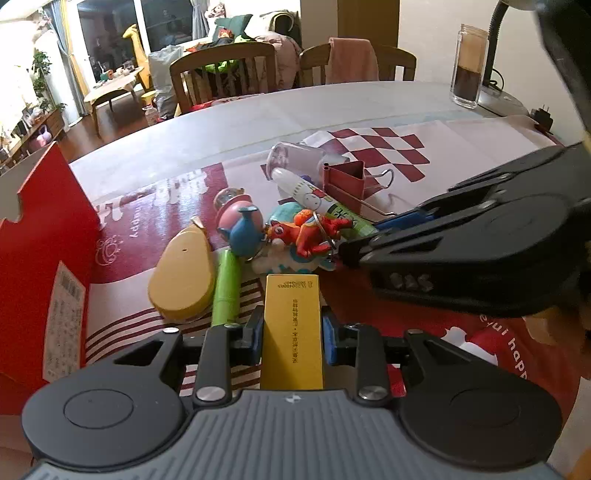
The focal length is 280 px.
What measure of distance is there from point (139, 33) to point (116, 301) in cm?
486.2

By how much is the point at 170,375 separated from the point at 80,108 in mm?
5006

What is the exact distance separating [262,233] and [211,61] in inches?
44.17

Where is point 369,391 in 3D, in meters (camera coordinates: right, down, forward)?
(0.019, 0.036, 0.060)

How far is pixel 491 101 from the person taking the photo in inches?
16.64

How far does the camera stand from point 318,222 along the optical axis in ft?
0.600

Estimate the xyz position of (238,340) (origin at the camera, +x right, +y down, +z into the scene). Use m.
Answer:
(-0.022, 0.038, 0.105)

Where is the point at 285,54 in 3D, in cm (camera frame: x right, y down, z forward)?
(-4.2, -122.1, 145.6)

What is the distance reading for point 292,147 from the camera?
0.238 metres

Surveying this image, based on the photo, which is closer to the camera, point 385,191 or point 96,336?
point 96,336

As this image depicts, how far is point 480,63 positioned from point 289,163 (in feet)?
1.574

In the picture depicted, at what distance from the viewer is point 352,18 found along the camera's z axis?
153.2 centimetres

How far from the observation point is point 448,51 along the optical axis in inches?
26.40

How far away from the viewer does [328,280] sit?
0.193 meters

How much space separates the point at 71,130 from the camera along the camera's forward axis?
9.399ft

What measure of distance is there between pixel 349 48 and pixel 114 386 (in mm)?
1006

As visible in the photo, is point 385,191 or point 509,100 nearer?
point 385,191

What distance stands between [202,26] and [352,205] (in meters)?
4.765

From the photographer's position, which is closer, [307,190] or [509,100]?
[307,190]

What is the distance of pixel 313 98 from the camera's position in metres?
0.423

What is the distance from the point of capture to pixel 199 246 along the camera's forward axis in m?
0.201

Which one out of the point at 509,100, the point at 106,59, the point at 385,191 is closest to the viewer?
the point at 385,191

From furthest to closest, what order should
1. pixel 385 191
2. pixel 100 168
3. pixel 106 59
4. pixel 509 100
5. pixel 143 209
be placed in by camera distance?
pixel 106 59 > pixel 509 100 > pixel 100 168 > pixel 143 209 > pixel 385 191
